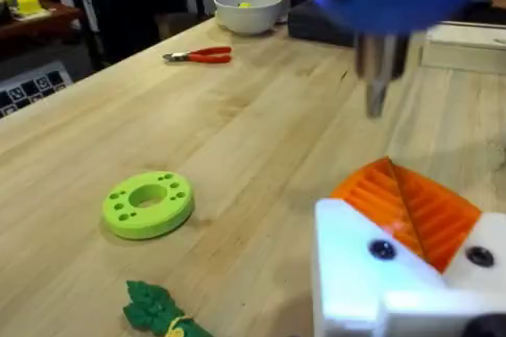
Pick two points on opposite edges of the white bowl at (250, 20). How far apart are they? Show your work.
Actual size ≈ 13.7 cm
Opposite edges: (216, 13), (279, 13)
Size in the image = 279 - 216 = 63 px
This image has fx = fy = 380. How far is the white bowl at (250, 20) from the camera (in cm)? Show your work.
Depth = focal length · actual size / size in the image = 380 · 13.7 / 63 = 82.6 cm
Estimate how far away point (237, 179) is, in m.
0.450
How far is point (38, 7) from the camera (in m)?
1.382
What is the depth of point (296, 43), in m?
0.834
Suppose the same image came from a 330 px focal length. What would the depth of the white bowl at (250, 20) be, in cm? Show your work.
Depth = focal length · actual size / size in the image = 330 · 13.7 / 63 = 71.8 cm
